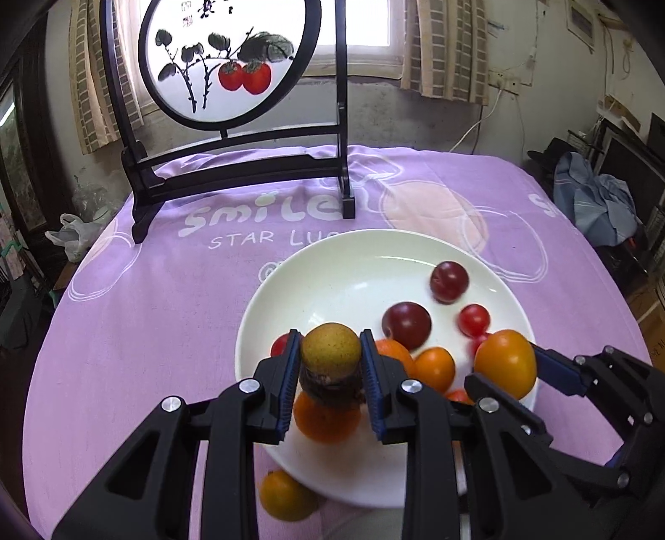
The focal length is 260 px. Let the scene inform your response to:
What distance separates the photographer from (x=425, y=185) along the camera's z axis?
0.38 metres

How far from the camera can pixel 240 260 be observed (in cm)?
28.5

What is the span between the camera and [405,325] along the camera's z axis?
0.19 m

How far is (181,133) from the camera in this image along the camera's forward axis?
2.638 ft

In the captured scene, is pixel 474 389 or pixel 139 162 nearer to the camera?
pixel 474 389

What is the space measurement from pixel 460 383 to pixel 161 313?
30.4 centimetres

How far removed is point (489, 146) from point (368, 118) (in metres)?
0.57

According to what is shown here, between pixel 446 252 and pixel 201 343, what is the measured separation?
264mm

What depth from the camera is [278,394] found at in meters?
0.08

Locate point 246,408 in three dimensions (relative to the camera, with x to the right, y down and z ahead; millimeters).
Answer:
(-27, 43, 69)

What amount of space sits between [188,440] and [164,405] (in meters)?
0.01

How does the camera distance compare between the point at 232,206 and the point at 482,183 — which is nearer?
the point at 232,206

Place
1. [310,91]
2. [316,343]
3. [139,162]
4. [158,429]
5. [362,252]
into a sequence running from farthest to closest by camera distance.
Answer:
[310,91] → [139,162] → [362,252] → [316,343] → [158,429]

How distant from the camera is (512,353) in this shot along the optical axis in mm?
104

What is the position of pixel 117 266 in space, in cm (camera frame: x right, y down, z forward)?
(-31.9, -0.7, 28.7)

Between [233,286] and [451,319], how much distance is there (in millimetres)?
225

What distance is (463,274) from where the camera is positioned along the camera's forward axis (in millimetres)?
220

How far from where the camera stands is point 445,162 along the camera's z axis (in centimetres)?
44.1

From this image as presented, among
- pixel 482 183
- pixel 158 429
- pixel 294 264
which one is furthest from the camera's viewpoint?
pixel 482 183

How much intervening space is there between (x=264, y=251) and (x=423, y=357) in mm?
207

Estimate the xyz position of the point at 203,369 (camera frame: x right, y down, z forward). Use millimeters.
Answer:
(-116, 89, 200)

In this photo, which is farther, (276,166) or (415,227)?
(276,166)

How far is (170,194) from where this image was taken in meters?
0.36
